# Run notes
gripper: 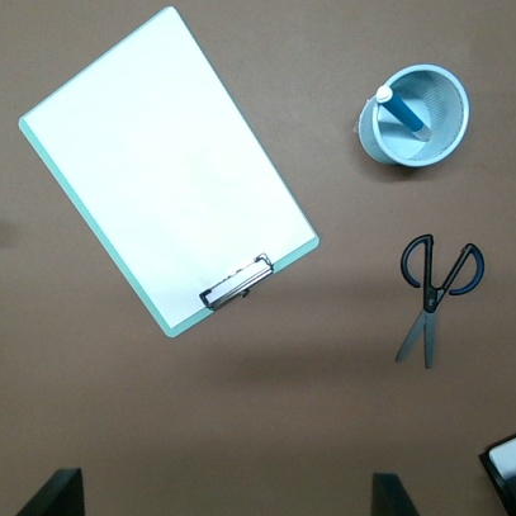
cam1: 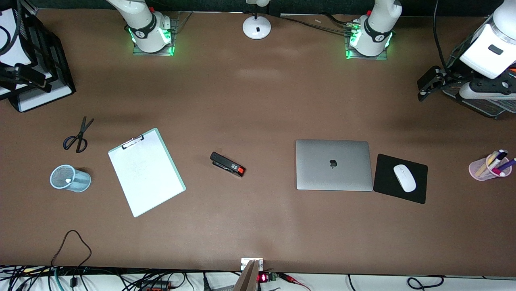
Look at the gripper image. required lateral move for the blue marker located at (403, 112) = Right
